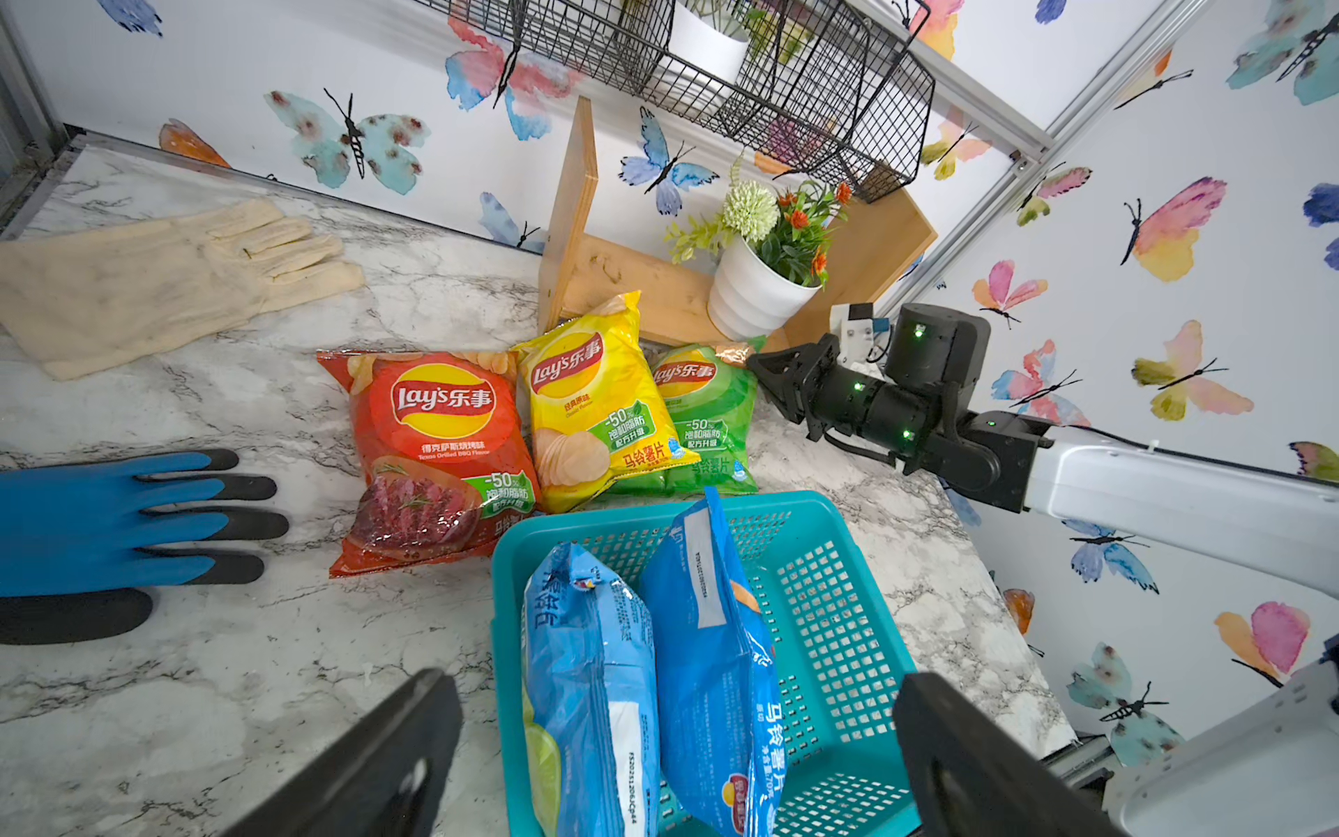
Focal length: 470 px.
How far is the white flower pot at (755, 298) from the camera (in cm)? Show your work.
Actual size ≈ 10.4 cm
Edge pixels: (715, 276), (787, 320)
Size in the image = sqrt((787 - 715)^2 + (320 - 276)^2) = 84 px
Depth = focal length * actual size / size in the image = 470 * 10.4 / 84 = 58.2 cm
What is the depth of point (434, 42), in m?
0.49
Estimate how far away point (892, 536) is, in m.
0.68
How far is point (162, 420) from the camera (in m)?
0.37
